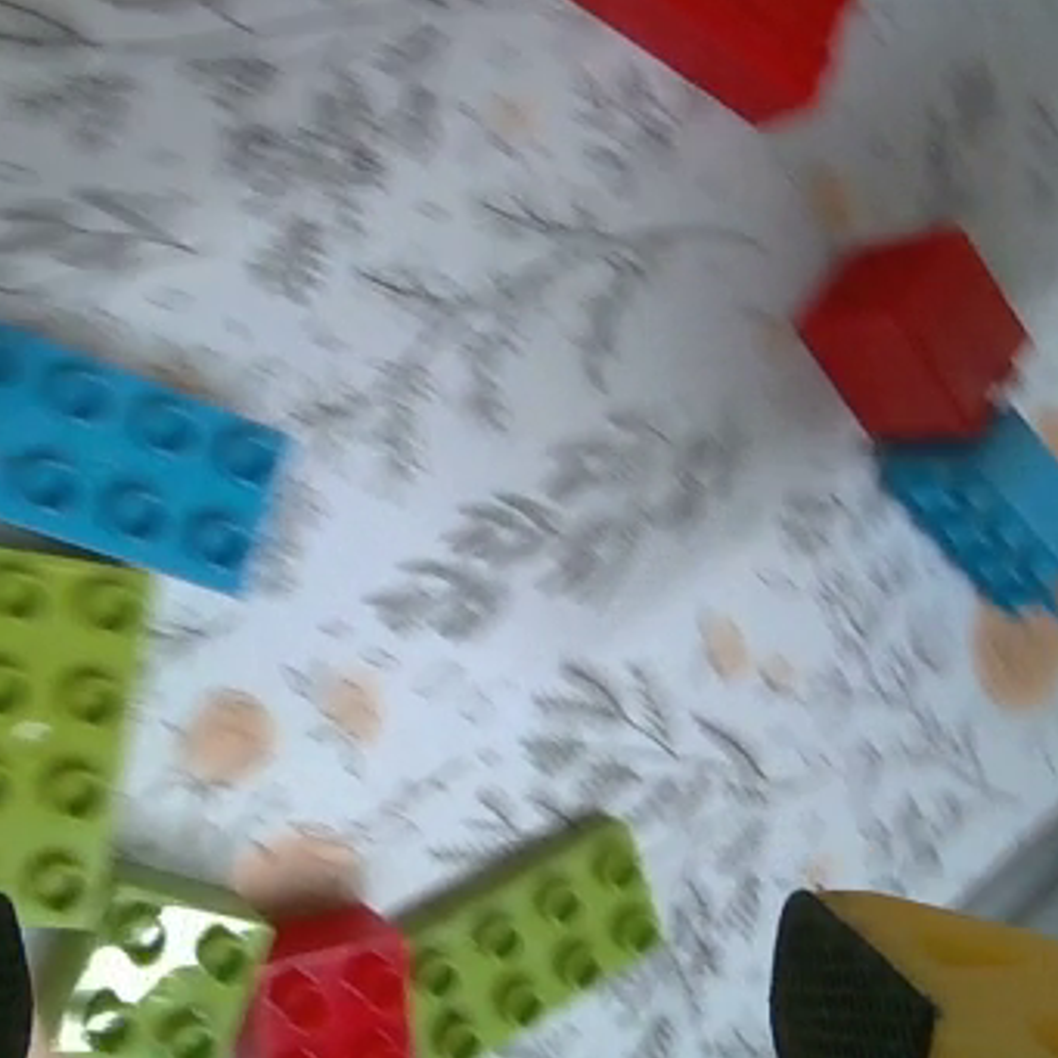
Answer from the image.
Prompt: If you sort the blue brick at (38,435) and the green brick at (553,923) by x ascending, which is at index 0, the blue brick at (38,435) or the green brick at (553,923)?
Response: the blue brick

Prompt: If the image is rotated 180 degrees, which side of the green brick at (553,923) does the blue brick at (38,435) end up on: left or right?
Response: right

